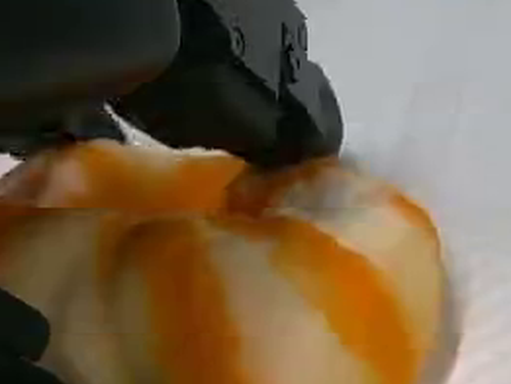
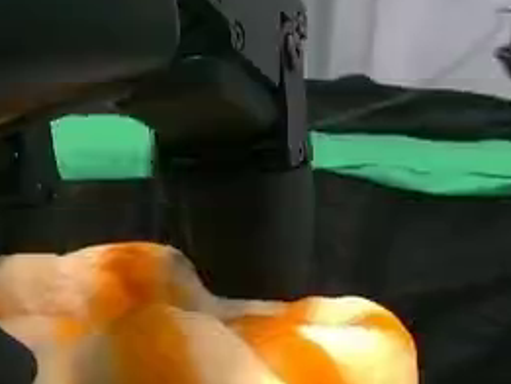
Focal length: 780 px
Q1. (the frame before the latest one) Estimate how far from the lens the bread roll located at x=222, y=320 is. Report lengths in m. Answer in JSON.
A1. {"answer_m": 0.124}

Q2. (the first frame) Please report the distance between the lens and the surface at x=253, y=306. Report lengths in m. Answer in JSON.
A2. {"answer_m": 0.127}

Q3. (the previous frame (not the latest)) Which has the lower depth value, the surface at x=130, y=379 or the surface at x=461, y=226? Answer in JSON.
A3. {"answer": "surface at x=130, y=379"}

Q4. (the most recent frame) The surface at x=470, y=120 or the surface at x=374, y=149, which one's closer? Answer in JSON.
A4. {"answer": "surface at x=374, y=149"}

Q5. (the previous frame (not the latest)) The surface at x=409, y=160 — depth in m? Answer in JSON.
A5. {"answer_m": 0.193}

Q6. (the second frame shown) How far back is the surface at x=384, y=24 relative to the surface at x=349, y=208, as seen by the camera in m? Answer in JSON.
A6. {"answer_m": 1.349}

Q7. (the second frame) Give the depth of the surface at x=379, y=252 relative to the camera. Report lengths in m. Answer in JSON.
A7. {"answer_m": 0.717}

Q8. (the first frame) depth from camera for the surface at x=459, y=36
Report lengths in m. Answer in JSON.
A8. {"answer_m": 0.223}

